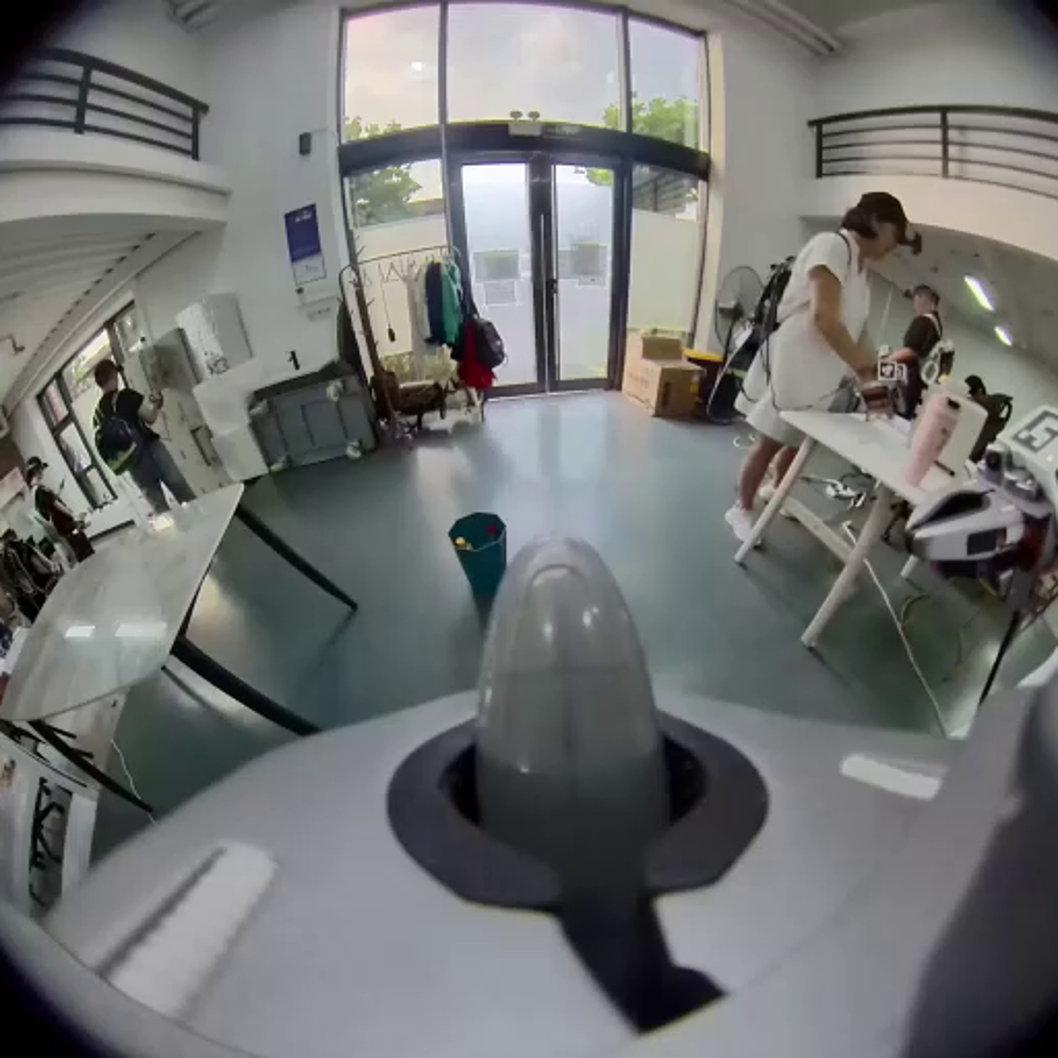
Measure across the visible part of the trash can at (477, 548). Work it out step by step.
True size ≈ 34.2 cm
Endpoints: (477, 513), (477, 596)
Apparent size = 596 − 513 = 83 px
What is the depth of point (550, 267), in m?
2.34
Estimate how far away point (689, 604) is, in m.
1.18
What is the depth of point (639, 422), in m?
2.53
